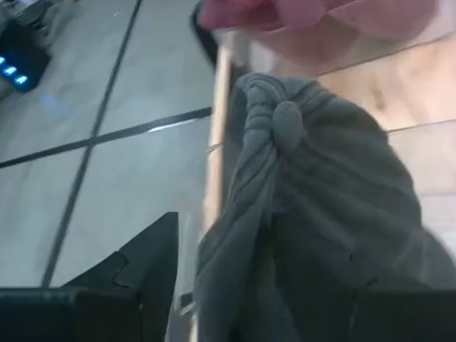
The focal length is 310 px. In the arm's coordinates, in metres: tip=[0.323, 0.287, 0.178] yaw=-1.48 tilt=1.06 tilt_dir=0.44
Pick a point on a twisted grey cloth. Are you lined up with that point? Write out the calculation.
Twisted grey cloth: pixel (301, 190)
Spot straight below the gripper: (336, 315)
Error right in the picture ≈ 0.025 m (measured parallel to the ground, though from here the point appears left of the landing spot)
Error up in the picture ≈ 0.015 m
Picture right, in the arm's axes = (cos(yaw), sin(yaw)) = (cos(-1.48), sin(-1.48)) = (0.091, -0.996)
Picture up, in the arm's axes = (-sin(yaw), cos(yaw)) = (0.996, 0.091)
Move = error right · picture right + error up · picture up = 0.025 · (0.091, -0.996) + 0.015 · (0.996, 0.091) = (0.017, -0.024) m
New position = tip + move = (0.323, 0.287) + (0.017, -0.024) = (0.340, 0.263) m
Distance to move = √(0.017² + (-0.024)²) = 0.029 m
Lined up (within 0.02 m)? 0.029 ≥ 0.02, so no
